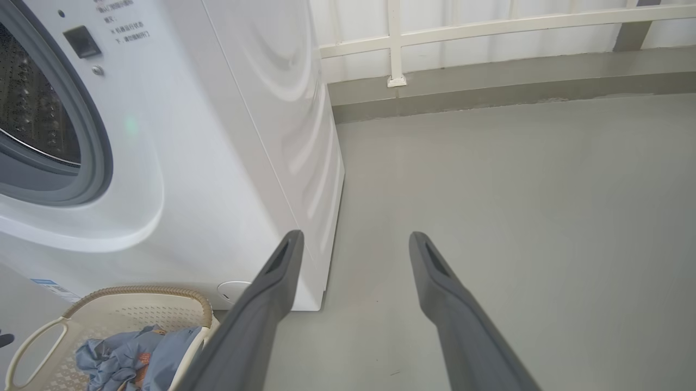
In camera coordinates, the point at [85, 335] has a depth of 0.427 m.
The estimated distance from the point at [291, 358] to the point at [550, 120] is 0.947 m.
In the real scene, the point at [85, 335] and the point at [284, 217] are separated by 0.418 m, point to point.
